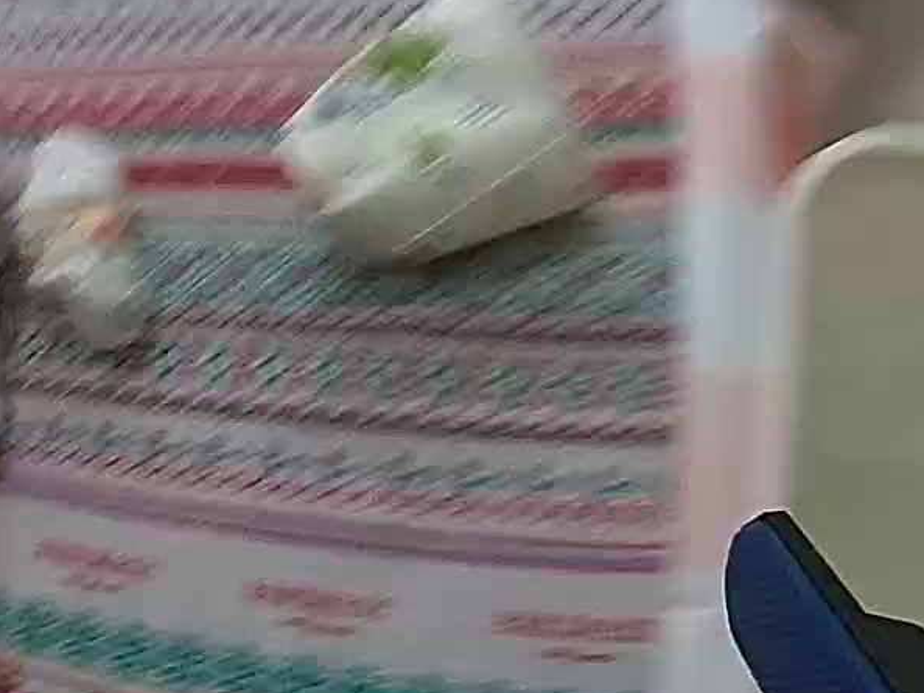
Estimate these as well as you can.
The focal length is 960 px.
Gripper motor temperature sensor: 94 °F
- How wide does the hand have to open to take the thing near (442, 148)? Answer in a sentence.
- A grasp on the thing near (442, 148) requires a jaw opening of about 8.2 cm.
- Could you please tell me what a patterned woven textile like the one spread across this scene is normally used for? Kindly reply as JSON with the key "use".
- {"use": "covering a surface such as a floor, bed or table"}
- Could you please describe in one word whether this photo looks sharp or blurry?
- Blurry
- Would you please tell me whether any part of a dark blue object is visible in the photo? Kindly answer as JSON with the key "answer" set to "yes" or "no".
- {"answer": "yes"}
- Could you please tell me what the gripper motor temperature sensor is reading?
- The gripper motor temperature sensor reads 94 °F.
